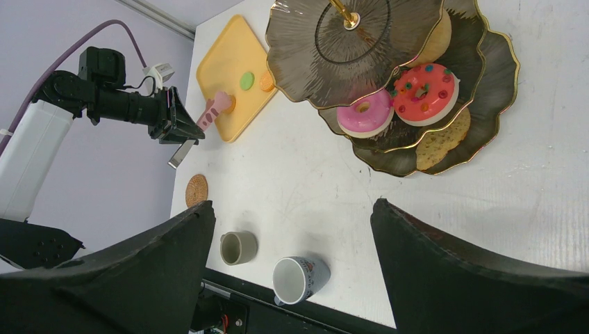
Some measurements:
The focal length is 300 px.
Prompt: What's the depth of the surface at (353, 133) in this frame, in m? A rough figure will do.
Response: 0.36

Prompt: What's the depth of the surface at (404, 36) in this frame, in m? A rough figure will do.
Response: 0.23

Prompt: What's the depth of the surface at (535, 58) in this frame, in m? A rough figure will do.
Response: 0.38

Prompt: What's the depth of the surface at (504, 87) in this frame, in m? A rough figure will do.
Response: 0.37

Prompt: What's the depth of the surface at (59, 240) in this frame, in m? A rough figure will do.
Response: 0.44

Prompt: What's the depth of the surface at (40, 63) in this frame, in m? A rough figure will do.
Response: 0.68

